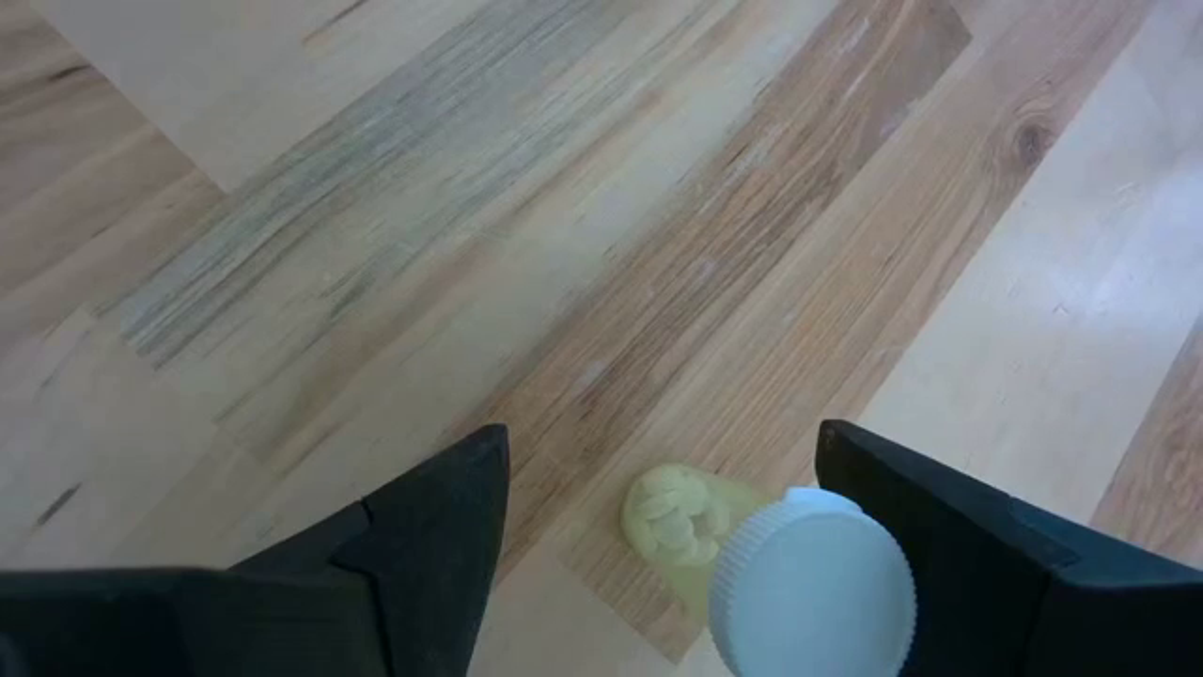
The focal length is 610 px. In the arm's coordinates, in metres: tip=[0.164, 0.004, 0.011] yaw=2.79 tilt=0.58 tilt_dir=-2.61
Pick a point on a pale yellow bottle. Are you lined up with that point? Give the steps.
Pale yellow bottle: at (809, 587)
Going straight down, the gripper lands at: (613, 441)
Gap right in the picture ≈ -0.003 m
Gap up in the picture ≈ -0.012 m
Picture right, in the arm's axes = (cos(yaw), sin(yaw)) = (cos(2.79), sin(2.79)) = (-0.939, 0.344)
Picture up, in the arm's axes = (-sin(yaw), cos(yaw)) = (-0.344, -0.939)
Move = gap right · picture right + gap up · picture up = -0.003 · (-0.939, 0.344) + (-0.012) · (-0.344, -0.939) = (0.007, 0.010) m
Goal = tip + move = (0.164, 0.004) + (0.007, 0.010) = (0.171, 0.014) m
Length of the move = √(0.007² + 0.010²) = 0.012 m
Lined up (within 0.02 m)? 0.012 < 0.02, so yes
